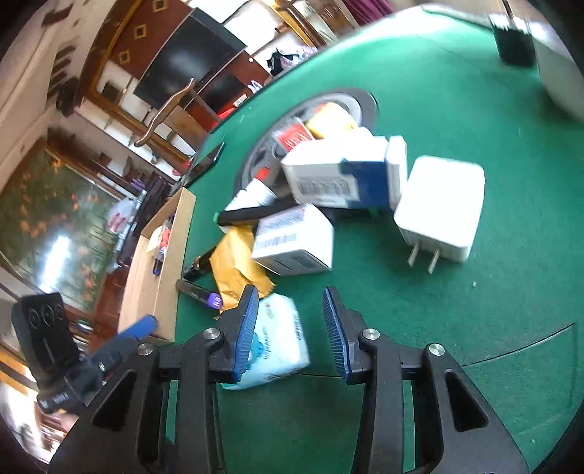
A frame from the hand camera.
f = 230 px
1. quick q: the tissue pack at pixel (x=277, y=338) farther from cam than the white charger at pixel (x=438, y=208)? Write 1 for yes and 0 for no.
1
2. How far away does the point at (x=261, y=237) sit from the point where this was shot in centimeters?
15.4cm
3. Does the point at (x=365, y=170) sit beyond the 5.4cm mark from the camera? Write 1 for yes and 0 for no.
1
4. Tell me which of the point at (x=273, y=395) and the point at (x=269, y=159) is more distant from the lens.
the point at (x=269, y=159)
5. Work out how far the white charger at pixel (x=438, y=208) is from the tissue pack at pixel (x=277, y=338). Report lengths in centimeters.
11.3cm
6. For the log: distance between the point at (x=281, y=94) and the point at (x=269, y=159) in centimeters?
24.9cm
